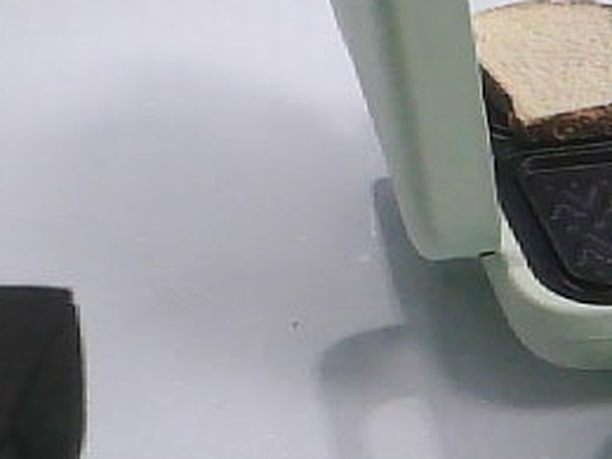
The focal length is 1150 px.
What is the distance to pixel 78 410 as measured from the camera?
0.110m

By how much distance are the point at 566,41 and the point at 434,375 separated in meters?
0.210

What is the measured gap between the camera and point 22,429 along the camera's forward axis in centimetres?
9.4

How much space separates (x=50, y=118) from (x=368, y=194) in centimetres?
21.5

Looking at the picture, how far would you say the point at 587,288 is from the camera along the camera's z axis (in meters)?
0.447

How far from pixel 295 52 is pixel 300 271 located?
0.811ft

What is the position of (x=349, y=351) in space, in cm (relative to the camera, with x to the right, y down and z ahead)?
(1.9, 5.3, 51.4)

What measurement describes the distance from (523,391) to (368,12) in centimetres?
19.2

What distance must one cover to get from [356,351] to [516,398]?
0.074 meters

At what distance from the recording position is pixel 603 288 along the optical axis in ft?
1.460

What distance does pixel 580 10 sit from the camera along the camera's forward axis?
2.071ft

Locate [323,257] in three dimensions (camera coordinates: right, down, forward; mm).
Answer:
(9, 14, 573)

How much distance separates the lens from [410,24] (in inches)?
14.10

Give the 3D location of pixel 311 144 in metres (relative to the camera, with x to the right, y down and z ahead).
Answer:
(0.003, -0.049, 0.669)

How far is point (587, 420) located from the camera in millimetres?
469

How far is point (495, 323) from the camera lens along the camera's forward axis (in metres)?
0.522

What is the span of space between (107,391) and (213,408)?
0.048 m

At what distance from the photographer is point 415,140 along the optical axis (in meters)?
0.385
